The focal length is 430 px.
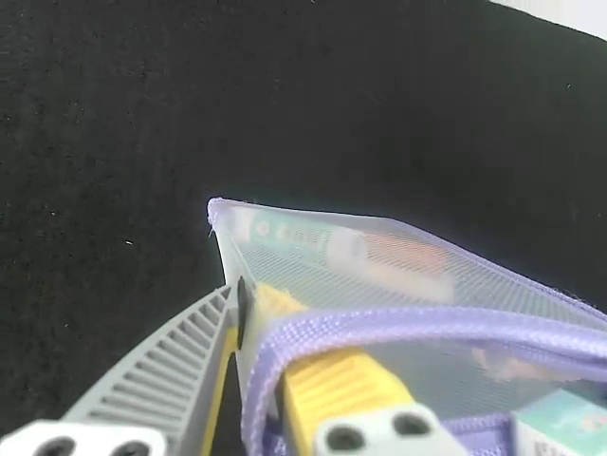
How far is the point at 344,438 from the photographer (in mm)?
75

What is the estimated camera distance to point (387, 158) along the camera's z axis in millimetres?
318

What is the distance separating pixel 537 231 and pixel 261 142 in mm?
227

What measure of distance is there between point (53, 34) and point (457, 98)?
0.29 meters

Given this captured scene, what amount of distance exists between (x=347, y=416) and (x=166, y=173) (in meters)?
0.23

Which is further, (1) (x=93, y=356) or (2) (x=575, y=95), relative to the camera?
(2) (x=575, y=95)

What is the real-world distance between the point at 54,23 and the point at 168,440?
11.46 inches

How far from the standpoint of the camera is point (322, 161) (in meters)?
0.31

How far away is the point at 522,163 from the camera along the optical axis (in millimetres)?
344

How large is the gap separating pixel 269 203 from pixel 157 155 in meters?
0.08

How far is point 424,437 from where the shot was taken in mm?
72

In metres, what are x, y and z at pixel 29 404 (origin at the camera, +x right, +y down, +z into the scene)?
(-0.154, 0.107, 0.253)

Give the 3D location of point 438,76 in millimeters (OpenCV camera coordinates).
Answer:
(112, -112, 334)

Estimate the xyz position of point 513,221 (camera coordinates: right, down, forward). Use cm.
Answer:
(17.2, 0.0, 33.8)

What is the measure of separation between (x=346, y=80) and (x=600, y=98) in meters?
0.23

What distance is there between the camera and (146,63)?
286 millimetres

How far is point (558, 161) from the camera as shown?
1.154 ft

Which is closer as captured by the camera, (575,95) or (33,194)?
(33,194)

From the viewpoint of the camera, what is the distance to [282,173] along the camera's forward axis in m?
0.30

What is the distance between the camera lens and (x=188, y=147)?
0.941 feet
